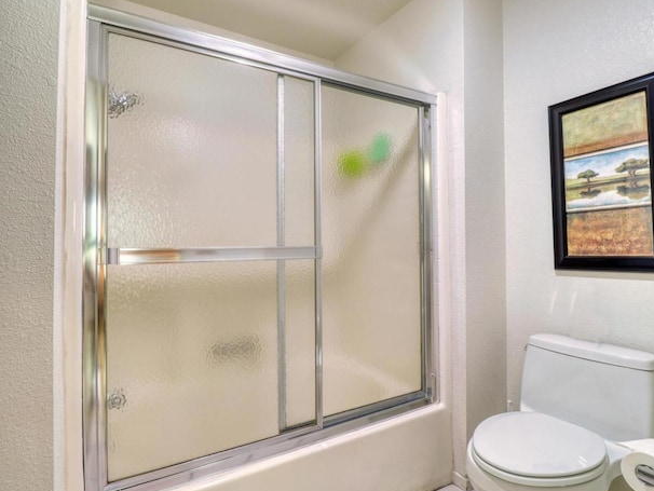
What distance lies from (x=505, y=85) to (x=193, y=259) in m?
1.71

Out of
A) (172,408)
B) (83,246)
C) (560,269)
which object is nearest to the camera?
(83,246)

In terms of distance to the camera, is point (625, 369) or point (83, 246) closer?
point (83, 246)

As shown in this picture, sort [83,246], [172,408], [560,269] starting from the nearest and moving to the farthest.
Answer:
[83,246], [172,408], [560,269]

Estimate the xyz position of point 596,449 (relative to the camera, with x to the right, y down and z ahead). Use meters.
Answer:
(0.86, 0.65, 1.13)

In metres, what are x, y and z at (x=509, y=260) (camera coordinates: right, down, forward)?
(0.91, 0.08, 1.78)

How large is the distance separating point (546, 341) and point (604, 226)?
528mm

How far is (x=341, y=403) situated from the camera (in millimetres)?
1524

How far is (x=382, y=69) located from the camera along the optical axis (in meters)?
2.14

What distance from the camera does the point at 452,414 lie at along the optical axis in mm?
1687

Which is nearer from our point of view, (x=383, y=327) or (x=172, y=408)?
(x=172, y=408)

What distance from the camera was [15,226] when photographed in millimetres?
831

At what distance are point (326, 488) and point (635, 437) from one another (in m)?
1.10

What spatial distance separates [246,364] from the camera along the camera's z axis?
4.41 ft

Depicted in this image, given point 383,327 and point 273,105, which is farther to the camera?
point 383,327

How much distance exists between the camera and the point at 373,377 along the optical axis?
1.69 metres

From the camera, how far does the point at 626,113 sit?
1.38 metres

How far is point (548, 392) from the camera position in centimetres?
147

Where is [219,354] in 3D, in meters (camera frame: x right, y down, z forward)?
(-0.39, 0.40, 1.29)

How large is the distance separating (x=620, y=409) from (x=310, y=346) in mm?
1146

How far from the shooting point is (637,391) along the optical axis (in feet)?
4.06

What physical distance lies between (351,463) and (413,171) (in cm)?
133

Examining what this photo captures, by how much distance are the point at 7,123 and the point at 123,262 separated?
0.44 metres
